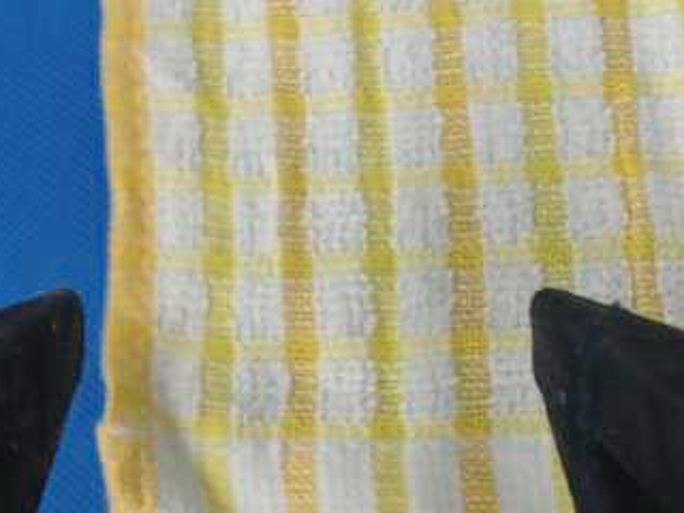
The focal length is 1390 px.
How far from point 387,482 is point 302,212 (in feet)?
0.14

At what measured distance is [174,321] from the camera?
20.3 cm

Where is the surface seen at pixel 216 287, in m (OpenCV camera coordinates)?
(-0.018, 0.005, 0.203)

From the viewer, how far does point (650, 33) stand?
20.5 centimetres

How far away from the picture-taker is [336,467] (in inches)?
7.68

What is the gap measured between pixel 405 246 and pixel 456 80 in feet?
0.09

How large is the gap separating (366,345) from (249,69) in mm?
46

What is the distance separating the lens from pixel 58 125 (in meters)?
0.22

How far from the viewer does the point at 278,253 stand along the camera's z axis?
203 mm

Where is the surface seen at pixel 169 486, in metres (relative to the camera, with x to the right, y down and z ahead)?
(-0.025, 0.033, 0.199)

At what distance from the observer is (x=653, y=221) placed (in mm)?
198

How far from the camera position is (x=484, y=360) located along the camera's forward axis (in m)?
0.20

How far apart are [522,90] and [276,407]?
0.191 feet

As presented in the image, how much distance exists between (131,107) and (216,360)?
41mm

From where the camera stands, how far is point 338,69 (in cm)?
20.9

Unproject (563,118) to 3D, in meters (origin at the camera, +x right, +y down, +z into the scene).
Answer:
(0.032, -0.020, 0.202)

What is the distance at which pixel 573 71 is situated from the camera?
0.20m
